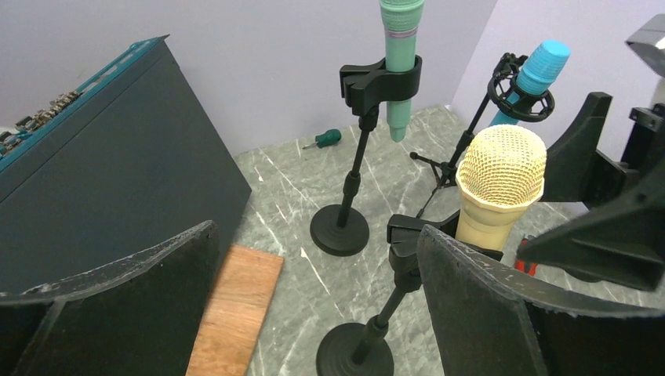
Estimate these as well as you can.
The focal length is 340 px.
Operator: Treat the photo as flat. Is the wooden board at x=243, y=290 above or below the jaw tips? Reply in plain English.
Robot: The wooden board at x=243, y=290 appears below the jaw tips in the photo.
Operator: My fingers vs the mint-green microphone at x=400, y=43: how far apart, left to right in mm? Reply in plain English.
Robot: Centering the tool tip on the mint-green microphone at x=400, y=43 calls for a sideways translation of 77 millimeters to the right.
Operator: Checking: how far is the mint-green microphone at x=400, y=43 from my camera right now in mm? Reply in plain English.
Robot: From the viewpoint of this photo, the mint-green microphone at x=400, y=43 is 362 millimeters away.
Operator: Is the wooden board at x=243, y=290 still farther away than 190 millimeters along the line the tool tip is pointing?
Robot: No.
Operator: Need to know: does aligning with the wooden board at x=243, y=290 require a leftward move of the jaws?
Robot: Yes.
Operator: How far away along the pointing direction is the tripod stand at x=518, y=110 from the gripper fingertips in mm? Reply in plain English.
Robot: Depth-wise, along the approach, the tripod stand at x=518, y=110 lies in front of the fingers by 305 millimeters.
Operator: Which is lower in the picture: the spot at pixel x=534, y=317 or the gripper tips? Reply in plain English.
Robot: The spot at pixel x=534, y=317 is lower in the picture.
